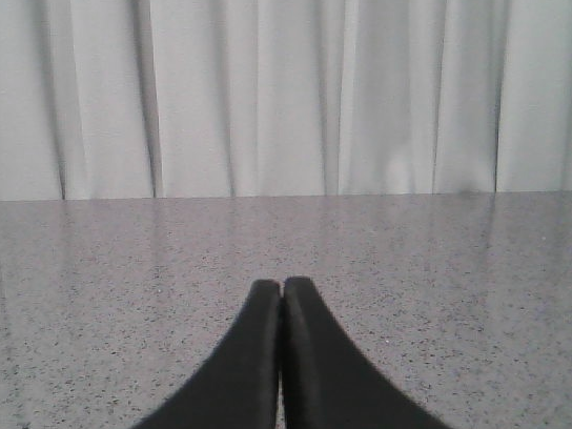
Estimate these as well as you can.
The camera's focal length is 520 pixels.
1. Tell me the distance from the viewpoint to the point at x=504, y=249. (in cm) No need to be exact.
56
2. distance camera the point at x=366, y=40
(in cm) No need to be exact.
71
3. distance camera the point at x=206, y=193
(in cm) No need to be exact.
77
4. Could you estimate how much farther the point at x=306, y=175 is from the camera than the point at x=378, y=407, in cm? No need to be exact.
70
